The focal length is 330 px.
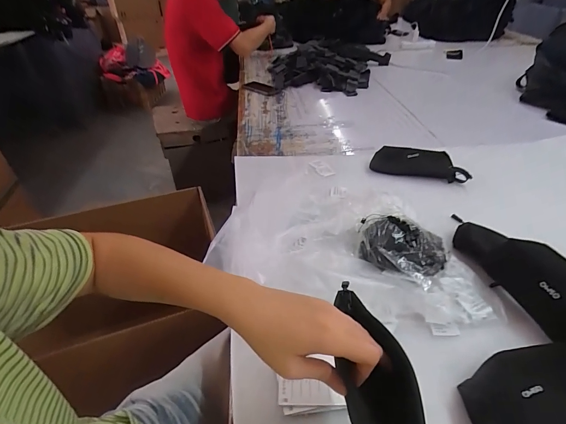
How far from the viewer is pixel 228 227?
0.572 m

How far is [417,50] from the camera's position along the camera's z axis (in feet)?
6.047

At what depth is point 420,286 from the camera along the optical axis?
518 mm

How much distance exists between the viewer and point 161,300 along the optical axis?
0.352 metres

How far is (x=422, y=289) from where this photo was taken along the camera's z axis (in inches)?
20.25

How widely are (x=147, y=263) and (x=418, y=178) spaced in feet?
2.247

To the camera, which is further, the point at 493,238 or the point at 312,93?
the point at 312,93

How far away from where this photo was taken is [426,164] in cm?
81.7

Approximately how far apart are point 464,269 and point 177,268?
47.1 cm

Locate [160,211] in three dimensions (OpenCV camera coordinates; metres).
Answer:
(-0.420, -0.001, 1.126)

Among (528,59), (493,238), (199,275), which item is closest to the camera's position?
(199,275)

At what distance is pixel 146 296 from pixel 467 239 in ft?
1.832

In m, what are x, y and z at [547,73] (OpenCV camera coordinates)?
(0.898, -0.471, 1.117)

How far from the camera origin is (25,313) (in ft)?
0.930

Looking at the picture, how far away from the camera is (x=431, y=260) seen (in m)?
0.544

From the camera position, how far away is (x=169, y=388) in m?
0.476

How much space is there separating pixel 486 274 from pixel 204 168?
4.821 feet

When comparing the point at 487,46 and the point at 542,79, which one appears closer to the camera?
the point at 542,79

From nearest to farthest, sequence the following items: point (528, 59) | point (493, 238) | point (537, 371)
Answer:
point (537, 371)
point (493, 238)
point (528, 59)

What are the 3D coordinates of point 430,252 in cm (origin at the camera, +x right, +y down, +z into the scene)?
(24.9, 6.8, 55.3)

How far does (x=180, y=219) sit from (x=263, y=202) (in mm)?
602

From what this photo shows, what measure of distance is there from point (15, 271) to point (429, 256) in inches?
21.13
